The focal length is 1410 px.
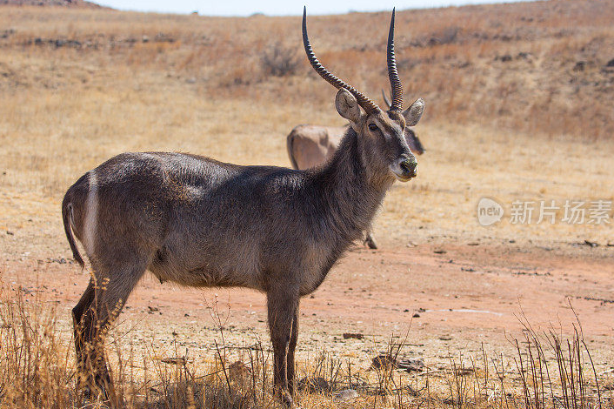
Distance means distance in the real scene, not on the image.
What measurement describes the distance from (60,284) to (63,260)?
7.99 feet

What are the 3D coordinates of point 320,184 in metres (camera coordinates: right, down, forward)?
(0.11, -0.17, 11.77)

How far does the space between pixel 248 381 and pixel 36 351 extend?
300cm

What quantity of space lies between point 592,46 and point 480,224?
136 ft

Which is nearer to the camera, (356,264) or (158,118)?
(356,264)

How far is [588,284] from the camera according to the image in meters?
22.0

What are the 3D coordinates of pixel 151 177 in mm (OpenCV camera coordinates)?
(-1149, -196, 10421)

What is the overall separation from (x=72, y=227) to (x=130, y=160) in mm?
670

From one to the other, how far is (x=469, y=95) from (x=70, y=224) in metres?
52.8

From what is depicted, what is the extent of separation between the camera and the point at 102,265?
1009 cm

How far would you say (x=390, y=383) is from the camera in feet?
37.8

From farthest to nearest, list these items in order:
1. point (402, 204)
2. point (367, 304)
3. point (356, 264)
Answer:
1. point (402, 204)
2. point (356, 264)
3. point (367, 304)

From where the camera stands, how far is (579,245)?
27813 mm

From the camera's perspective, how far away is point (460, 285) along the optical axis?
20.7 metres

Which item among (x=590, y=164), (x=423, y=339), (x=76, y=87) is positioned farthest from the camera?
(x=76, y=87)

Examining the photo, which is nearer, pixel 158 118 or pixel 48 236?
pixel 48 236

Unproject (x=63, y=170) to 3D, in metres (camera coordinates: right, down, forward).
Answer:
(-6.09, -0.84, 35.29)

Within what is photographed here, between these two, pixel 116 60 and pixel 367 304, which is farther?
pixel 116 60

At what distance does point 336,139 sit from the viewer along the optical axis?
30.8 metres

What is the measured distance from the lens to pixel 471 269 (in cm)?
2283

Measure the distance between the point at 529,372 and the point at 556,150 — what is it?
3964 centimetres

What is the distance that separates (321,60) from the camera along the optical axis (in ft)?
230

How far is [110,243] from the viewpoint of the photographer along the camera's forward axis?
33.1 feet
